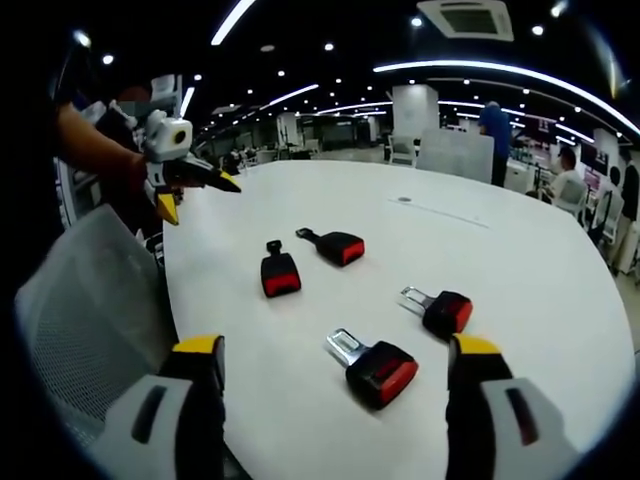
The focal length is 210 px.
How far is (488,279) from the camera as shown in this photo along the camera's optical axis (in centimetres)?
24.4

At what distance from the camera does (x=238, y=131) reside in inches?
206.45

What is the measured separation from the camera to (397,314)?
22.0cm

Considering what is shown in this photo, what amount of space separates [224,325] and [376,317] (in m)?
0.179

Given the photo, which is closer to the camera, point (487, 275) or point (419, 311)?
point (419, 311)

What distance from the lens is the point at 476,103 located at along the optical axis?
12.454 feet

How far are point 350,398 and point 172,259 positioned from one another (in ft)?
1.422

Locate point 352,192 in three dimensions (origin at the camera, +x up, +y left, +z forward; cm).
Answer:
(16.6, -8.0, 65.1)

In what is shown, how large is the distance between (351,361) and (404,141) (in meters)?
3.108

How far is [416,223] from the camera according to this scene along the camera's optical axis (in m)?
0.423

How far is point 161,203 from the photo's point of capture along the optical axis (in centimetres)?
22.1

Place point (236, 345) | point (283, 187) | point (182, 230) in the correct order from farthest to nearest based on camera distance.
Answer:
point (283, 187) → point (182, 230) → point (236, 345)

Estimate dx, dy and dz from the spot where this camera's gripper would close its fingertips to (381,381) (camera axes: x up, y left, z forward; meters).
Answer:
(-0.039, -0.036, 0.004)

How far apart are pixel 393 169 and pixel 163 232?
41.29 inches

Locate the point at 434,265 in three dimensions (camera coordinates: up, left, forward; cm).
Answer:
(-3.1, -16.3, 29.1)

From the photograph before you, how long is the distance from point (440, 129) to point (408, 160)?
5.979 feet

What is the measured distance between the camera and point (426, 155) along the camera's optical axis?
1.005 meters

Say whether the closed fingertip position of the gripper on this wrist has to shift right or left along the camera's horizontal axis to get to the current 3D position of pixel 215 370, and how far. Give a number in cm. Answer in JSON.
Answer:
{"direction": "left", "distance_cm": 5.6}

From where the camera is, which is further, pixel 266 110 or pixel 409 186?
pixel 266 110

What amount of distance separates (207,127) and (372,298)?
6835mm

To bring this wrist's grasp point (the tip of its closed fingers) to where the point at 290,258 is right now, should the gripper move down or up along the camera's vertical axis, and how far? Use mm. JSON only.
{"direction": "up", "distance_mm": 43}

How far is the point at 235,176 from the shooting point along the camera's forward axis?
4.174 ft

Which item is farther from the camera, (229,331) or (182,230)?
(182,230)

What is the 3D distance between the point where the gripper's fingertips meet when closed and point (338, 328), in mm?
90

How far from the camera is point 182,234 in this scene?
0.487 m

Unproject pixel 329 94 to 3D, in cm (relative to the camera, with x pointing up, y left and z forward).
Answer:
(442.5, -6.9, 507.1)

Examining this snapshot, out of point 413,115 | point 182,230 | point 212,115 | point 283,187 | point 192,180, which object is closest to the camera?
point 192,180
